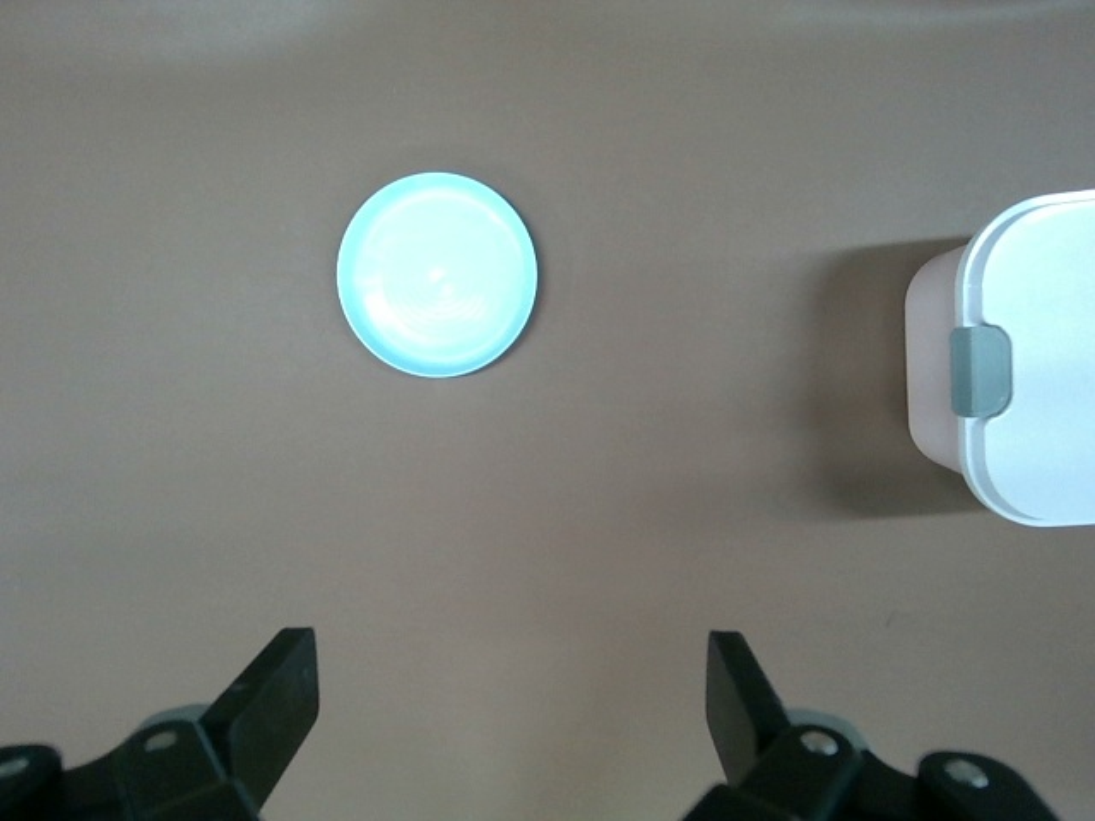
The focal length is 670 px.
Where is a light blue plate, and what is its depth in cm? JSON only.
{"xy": [435, 255], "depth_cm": 61.6}
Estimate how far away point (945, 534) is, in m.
0.637
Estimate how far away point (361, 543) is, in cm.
65.7
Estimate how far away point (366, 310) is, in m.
0.619
